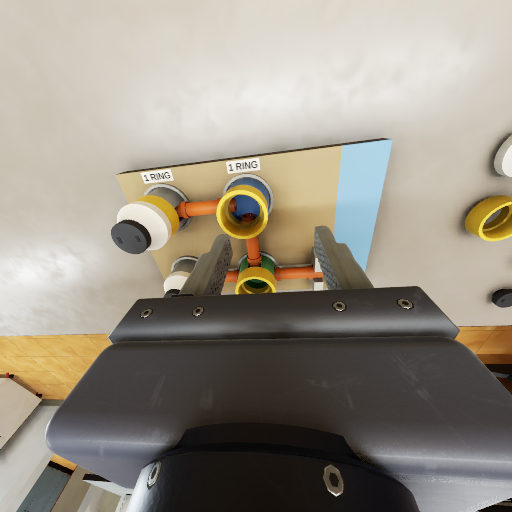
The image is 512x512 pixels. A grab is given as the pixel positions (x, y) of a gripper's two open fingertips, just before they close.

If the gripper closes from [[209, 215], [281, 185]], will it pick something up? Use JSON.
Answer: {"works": true}

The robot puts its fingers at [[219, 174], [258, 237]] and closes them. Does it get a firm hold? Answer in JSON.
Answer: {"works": true}

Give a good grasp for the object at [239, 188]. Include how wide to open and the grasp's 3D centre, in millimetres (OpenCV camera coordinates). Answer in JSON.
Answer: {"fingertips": [[214, 191], [277, 213]], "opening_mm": 72, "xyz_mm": [-10, -58, 217]}

